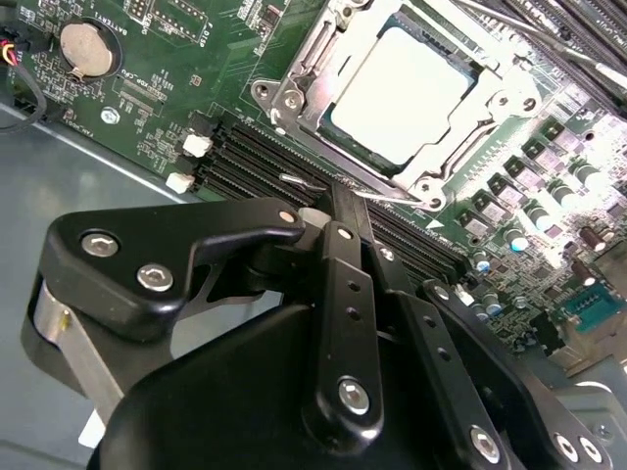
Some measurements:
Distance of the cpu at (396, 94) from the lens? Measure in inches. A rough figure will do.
Around 6 inches
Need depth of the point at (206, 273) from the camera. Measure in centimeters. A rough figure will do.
Around 10 centimeters
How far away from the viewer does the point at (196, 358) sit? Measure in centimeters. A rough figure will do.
Around 6 centimeters
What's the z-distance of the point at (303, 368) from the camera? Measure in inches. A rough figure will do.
Around 3 inches
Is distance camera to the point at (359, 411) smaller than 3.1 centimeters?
No
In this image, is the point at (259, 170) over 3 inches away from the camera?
Yes
